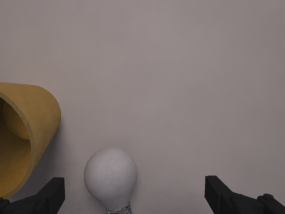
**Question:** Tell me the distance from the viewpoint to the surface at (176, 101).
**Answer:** About 241 mm from the camera.

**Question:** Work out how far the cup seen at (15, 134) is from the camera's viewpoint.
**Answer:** Close to 239 mm.

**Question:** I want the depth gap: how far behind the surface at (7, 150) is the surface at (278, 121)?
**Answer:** Around 33 mm deeper.

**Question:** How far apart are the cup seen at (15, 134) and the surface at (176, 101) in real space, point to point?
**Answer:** Somewhere around 171 mm.

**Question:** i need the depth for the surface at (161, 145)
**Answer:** I'd say 250 mm.

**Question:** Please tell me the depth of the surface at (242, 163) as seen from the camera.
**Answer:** Around 257 mm.

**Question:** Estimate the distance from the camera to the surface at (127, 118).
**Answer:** Roughly 243 mm from the viewpoint.

